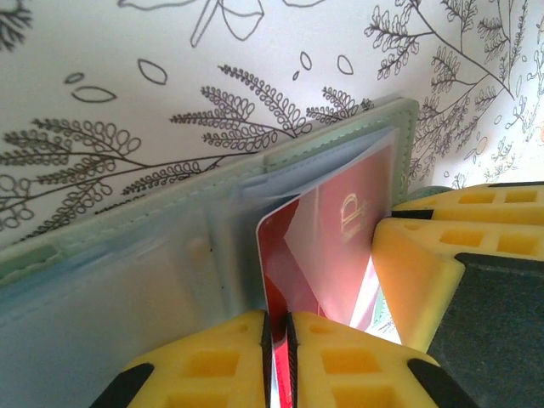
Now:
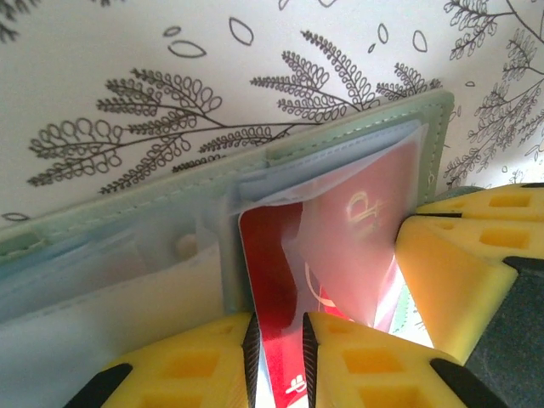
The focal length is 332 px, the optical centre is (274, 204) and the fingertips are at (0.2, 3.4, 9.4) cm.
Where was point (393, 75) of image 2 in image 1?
[322, 98]
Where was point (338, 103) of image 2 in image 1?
[268, 131]
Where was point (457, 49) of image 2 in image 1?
[384, 69]
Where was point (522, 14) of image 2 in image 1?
[441, 32]
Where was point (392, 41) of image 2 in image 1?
[316, 67]
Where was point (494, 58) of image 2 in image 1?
[421, 74]
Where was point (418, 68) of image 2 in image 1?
[347, 90]
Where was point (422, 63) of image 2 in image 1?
[351, 85]
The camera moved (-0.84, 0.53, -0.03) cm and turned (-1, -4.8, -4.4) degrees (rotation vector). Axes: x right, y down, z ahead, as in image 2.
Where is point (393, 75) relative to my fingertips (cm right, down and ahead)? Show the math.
Match in image 1: (322, 98)
Lens distortion: small
With the camera's turn undone = (322, 98) rotated by (1, 4.8, 4.4) degrees = (360, 95)
Disparity in x = 360 - 393 = -33 px
Pixels from centre = 360 - 274 = 86 px
Depth = (focal length * move right - pixels from centre * move ahead) / disparity = (332 * (-0.84) - 86 * (-0.03)) / (-33) = (-278.88 - (-2.58)) / (-33) = -276.3 / (-33) = 8.4 cm
Right of the camera = (x - centre x) * depth / focal length = (393 - 274) * 8.4 / 332 = 3.0 cm
Down from the camera = (y - centre y) * depth / focal length = (75 - 204) * 8.4 / 332 = -3.3 cm
Offset = (right, down, depth) - fingertips = (3.0, -3.3, 8.4) - (0.2, 3.4, 9.4) = (2.8, -6.7, -1.0) cm
Between the fingers? no
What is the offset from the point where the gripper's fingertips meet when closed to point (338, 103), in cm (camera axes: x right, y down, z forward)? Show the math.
Match in image 1: (268, 131)
Lens distortion: small
With the camera's turn undone = (268, 131) rotated by (1, 4.8, 4.4) degrees = (302, 126)
Disparity in x = 302 - 338 = -36 px
Pixels from centre = 302 - 274 = 28 px
Depth = (focal length * move right - pixels from centre * move ahead) / disparity = (332 * (-0.84) - 28 * (-0.03)) / (-36) = (-278.88 - (-0.84)) / (-36) = -278.04 / (-36) = 7.7 cm
Right of the camera = (x - centre x) * depth / focal length = (338 - 274) * 7.7 / 332 = 1.5 cm
Down from the camera = (y - centre y) * depth / focal length = (103 - 204) * 7.7 / 332 = -2.3 cm
Offset = (right, down, depth) - fingertips = (1.5, -2.3, 7.7) - (0.2, 3.4, 9.4) = (1.3, -5.7, -1.7) cm
Between the fingers? no
